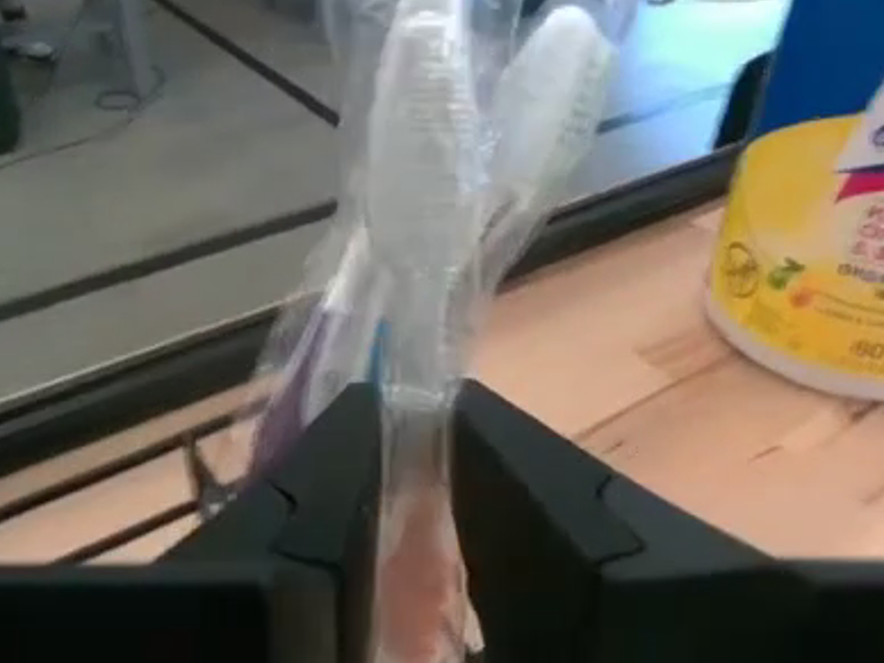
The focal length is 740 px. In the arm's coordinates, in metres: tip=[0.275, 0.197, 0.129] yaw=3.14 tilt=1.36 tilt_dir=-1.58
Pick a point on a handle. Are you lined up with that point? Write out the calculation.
Handle: pixel (411, 445)
Spot straight below the gripper: (419, 408)
Offset right in the image ≈ -0.002 m
Offset up in the image ≈ -0.011 m
Image right, in the arm's axes = (cos(yaw), sin(yaw)) = (cos(3.14), sin(3.14)) = (-1.000, 0.002)
Image up, in the arm's axes = (-sin(yaw), cos(yaw)) = (-0.002, -1.000)
Move = offset right * image right + offset up * image up = -0.002 * (-1.000, 0.002) + (-0.011) * (-0.002, -1.000) = (0.002, 0.011) m
Target = tip + move = (0.275, 0.197) + (0.002, 0.011) = (0.277, 0.208) m
Distance to move = sqrt(0.002^2 + 0.011^2) = 0.011 m
Lined up (within 0.02 m)? 0.011 < 0.02, so yes
